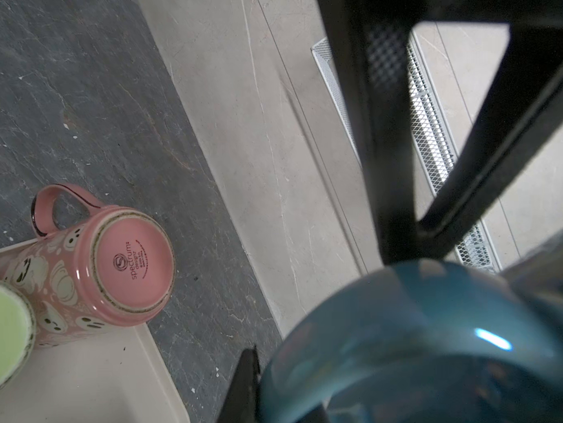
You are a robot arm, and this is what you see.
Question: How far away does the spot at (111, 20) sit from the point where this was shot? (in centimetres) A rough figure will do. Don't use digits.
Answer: Forty-six centimetres

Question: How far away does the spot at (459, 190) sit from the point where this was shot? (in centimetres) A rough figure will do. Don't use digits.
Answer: Seven centimetres

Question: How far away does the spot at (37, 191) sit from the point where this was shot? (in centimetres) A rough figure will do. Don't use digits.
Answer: Twenty-seven centimetres

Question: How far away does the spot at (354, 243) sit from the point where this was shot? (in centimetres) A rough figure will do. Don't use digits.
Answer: Fifty-seven centimetres

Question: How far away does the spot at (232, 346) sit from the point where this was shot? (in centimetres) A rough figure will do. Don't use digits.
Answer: Forty-six centimetres

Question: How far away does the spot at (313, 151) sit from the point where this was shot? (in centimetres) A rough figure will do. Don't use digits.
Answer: Fifty-six centimetres

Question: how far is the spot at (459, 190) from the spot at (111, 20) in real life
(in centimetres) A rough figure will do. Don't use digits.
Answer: Sixty centimetres

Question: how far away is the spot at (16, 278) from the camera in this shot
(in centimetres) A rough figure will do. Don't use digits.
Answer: Twenty centimetres

